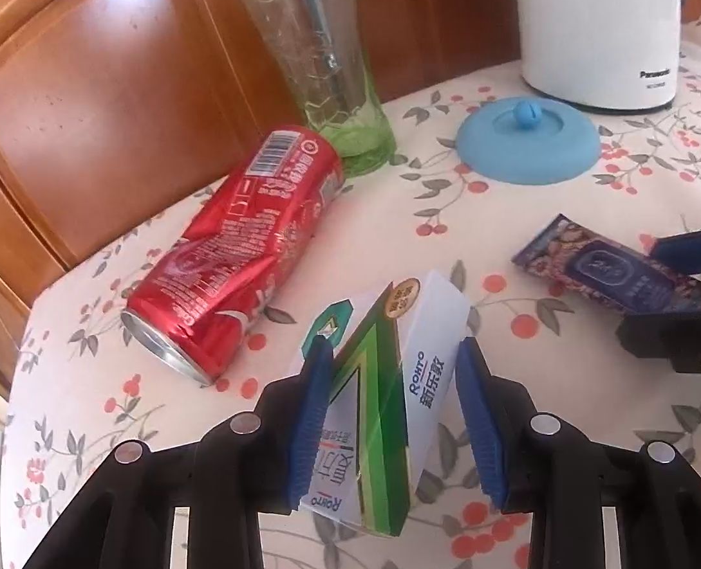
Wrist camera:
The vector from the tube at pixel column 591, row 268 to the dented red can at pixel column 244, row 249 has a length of 15.4 cm.
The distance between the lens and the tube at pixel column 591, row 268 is 13.9 cm.
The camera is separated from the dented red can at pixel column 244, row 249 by 18.2 cm.
